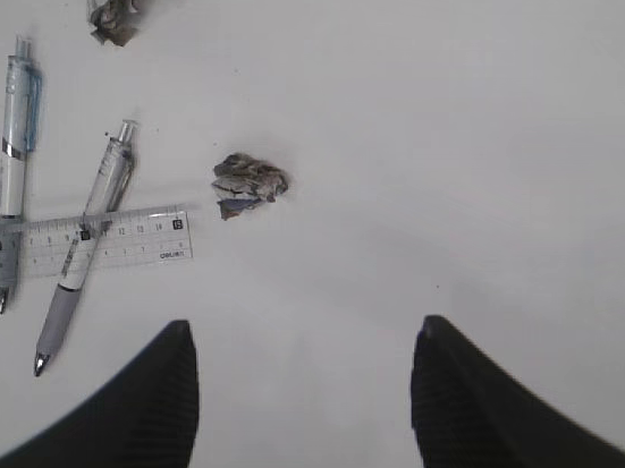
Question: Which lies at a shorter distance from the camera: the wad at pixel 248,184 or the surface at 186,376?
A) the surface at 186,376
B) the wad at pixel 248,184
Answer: A) the surface at 186,376

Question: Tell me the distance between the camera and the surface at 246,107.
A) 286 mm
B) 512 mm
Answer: A) 286 mm

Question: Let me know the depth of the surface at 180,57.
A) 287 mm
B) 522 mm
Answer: A) 287 mm

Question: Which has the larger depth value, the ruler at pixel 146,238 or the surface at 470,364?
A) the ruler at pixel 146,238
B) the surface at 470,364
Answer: A) the ruler at pixel 146,238

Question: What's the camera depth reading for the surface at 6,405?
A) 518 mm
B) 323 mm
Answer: B) 323 mm

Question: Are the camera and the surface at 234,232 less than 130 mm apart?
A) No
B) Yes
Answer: A) No

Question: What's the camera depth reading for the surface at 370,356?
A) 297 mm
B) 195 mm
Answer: A) 297 mm

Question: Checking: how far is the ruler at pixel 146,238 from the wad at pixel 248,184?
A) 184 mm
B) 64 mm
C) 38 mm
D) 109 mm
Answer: B) 64 mm

